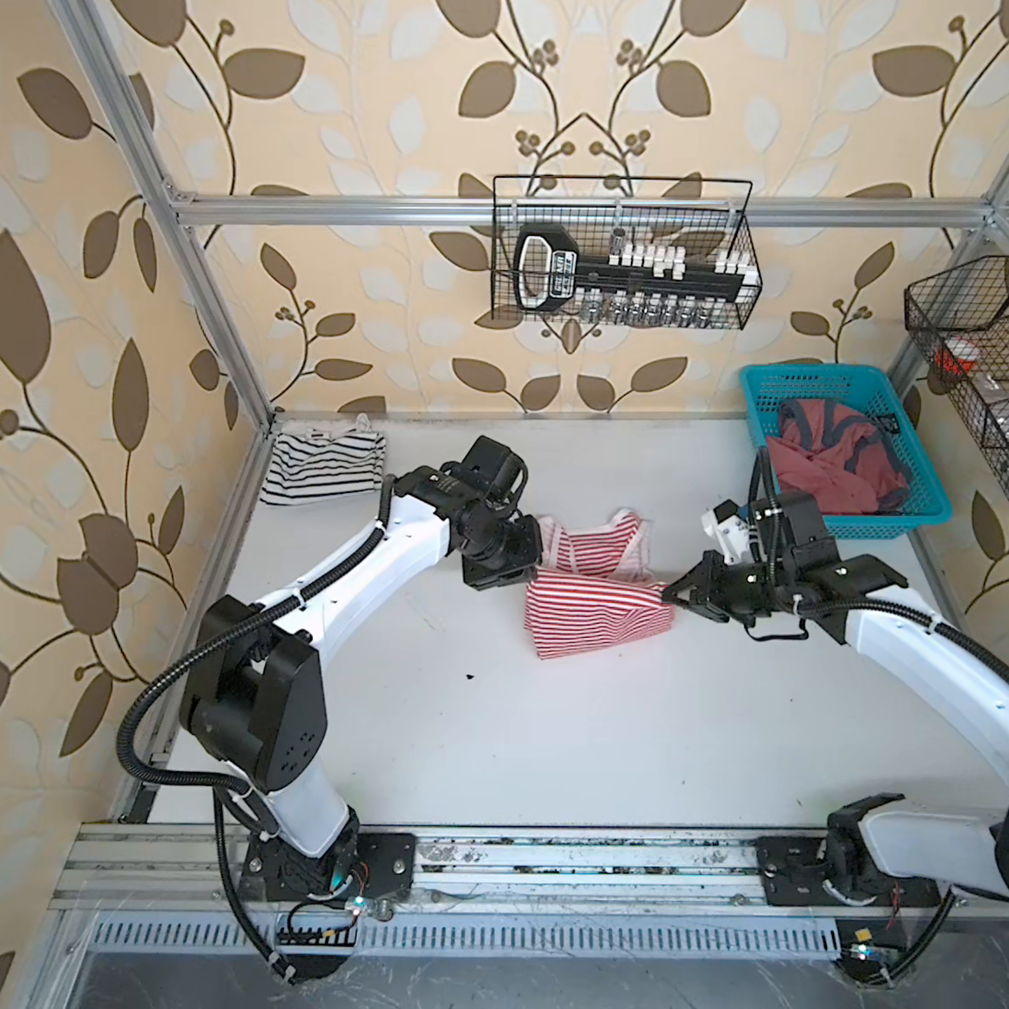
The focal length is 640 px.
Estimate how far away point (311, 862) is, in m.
0.635
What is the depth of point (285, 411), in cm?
127.2
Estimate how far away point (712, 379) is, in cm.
120.5
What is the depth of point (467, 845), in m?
0.780
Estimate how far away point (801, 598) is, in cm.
61.9
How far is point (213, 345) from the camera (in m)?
1.103
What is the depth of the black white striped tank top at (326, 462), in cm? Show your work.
True span ≈ 19.8 cm
Edges: (268, 470), (385, 455)
Apparent span = √((385 − 268)² + (470 − 455)²) = 118 px
Depth = focal length × true span / apparent span = 640 × 19.8 / 118 = 107.4 cm
